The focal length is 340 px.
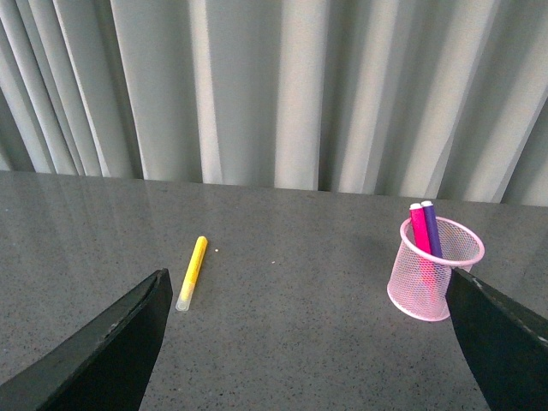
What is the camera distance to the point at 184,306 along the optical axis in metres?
0.407

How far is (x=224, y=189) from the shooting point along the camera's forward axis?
679mm

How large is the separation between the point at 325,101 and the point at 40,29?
46.8 centimetres

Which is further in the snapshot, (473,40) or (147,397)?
(473,40)

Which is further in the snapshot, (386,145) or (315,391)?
(386,145)

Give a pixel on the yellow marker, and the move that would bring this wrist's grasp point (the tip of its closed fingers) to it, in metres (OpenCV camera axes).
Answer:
(191, 271), offset (-0.117, 0.059, 0.346)

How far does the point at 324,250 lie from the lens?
20.32 inches

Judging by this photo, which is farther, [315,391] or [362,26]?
[362,26]

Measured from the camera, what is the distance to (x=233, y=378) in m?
0.334

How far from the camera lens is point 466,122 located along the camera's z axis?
623mm

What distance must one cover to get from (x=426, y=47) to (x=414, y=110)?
10.5 cm

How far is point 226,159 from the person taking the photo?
0.650 meters

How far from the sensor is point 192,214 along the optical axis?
59.4 centimetres

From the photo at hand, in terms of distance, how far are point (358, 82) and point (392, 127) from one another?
0.115m

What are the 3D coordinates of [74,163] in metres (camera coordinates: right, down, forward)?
(-0.405, -0.096, 0.688)

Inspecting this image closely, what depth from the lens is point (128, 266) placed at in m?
0.469

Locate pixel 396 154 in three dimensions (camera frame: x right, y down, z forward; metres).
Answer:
(0.240, -0.109, 0.665)

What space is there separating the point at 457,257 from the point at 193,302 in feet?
1.058
